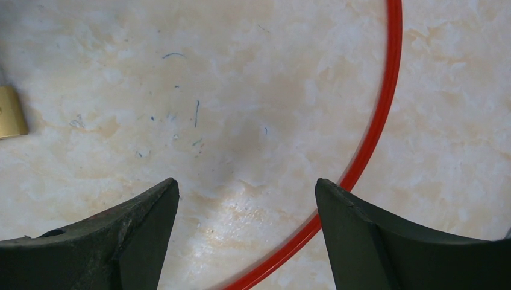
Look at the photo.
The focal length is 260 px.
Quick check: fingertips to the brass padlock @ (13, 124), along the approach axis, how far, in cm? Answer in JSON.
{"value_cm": 6.4}
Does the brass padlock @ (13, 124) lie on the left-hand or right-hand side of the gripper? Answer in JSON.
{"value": "left"}
